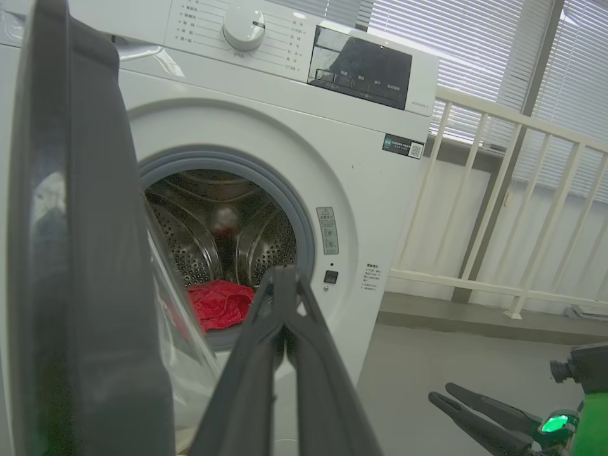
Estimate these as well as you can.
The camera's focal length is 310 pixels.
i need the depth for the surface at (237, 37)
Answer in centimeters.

38.9

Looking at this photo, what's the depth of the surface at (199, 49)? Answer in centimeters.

39.5

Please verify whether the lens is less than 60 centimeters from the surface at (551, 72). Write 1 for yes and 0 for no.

0

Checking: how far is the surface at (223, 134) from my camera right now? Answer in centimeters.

41.8

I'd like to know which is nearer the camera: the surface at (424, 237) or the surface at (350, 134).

surface at (350, 134)

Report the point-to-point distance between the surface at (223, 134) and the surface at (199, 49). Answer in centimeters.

10.9

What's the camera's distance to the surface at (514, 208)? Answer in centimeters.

150.2

